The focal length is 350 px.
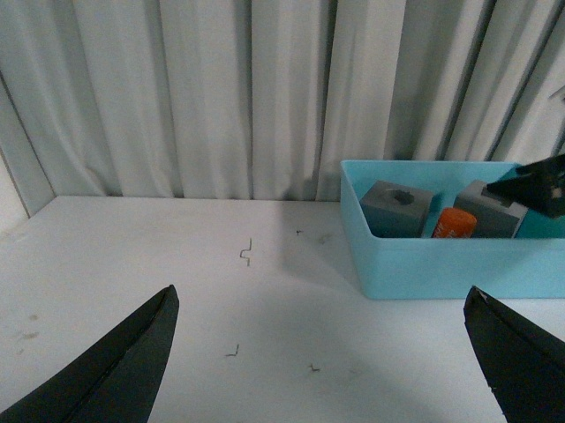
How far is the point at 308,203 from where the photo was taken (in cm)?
67.5

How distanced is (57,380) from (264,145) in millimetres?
562

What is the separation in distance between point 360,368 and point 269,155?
0.38 metres

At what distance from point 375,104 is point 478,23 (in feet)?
0.60

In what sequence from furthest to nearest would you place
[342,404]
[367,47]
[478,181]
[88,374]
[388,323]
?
[478,181] > [367,47] > [388,323] > [342,404] > [88,374]

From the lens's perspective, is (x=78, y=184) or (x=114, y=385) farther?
(x=78, y=184)

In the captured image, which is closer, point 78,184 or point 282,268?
point 282,268

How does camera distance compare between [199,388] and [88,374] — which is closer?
[88,374]

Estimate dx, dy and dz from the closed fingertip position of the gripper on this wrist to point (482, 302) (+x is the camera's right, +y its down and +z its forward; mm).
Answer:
(44, 1, -9)

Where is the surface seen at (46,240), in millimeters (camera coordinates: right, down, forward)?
(-377, 38, 558)

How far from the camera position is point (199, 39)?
502 mm

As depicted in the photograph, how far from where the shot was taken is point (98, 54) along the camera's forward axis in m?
0.51

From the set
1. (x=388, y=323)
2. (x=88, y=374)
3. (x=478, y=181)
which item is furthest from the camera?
(x=478, y=181)

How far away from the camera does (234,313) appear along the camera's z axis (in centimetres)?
43.7

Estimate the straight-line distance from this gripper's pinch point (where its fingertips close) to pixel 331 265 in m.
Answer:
0.42

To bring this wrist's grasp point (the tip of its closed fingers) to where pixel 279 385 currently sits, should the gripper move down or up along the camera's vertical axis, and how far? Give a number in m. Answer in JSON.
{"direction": "down", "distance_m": 0.151}

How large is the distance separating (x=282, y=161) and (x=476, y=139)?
0.34 meters

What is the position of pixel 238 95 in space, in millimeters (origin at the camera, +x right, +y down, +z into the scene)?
(-69, -193, 560)

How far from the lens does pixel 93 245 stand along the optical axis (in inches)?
21.60

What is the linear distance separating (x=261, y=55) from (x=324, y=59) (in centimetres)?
9.6

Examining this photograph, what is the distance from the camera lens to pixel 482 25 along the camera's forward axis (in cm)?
52.3

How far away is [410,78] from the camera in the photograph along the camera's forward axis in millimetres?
564

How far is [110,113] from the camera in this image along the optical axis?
0.56 metres

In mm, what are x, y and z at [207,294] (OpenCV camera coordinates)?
(-99, 103, 465)

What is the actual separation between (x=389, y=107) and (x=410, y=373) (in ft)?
1.32

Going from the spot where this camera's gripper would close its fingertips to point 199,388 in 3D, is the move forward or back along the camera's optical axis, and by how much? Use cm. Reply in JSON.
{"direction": "forward", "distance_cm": 25.1}

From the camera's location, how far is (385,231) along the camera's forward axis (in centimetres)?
50.3
